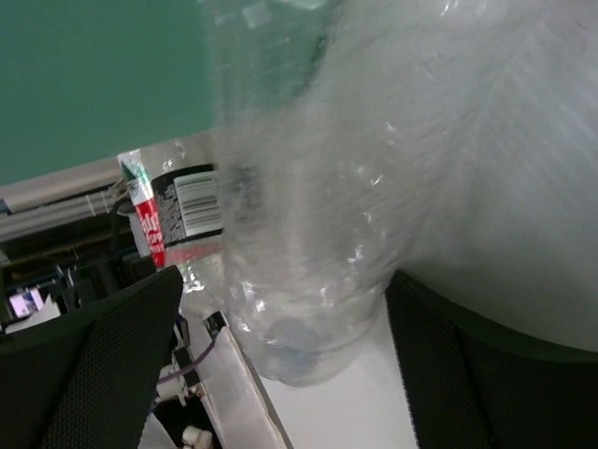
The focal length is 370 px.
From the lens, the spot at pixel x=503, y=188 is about 97 millimeters away.
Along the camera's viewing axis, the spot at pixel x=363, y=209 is 127 millimeters out.
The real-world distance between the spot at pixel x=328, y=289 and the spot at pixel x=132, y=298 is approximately 73 millimeters.
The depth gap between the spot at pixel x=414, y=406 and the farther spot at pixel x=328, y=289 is 36 millimeters.
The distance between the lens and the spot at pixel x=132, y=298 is 105 millimeters.
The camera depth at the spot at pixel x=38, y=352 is 67 millimeters.
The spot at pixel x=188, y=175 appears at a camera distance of 205 millimeters.
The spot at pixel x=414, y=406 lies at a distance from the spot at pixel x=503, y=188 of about 69 millimeters.
